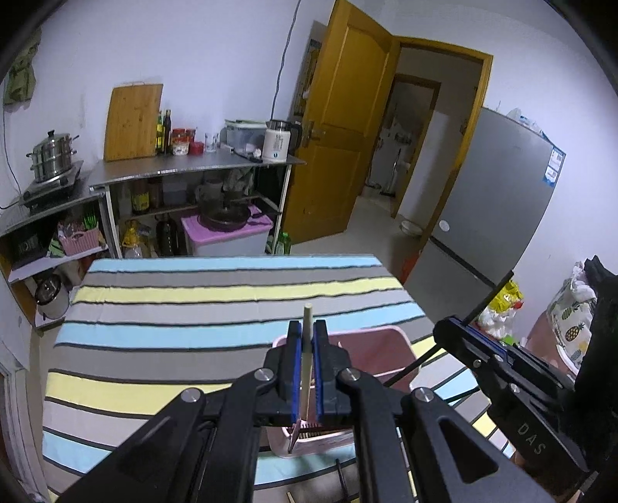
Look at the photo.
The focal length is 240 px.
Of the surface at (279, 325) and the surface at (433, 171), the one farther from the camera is the surface at (433, 171).
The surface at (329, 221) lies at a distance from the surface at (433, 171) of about 63.0 in.
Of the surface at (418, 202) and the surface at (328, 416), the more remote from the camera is the surface at (418, 202).
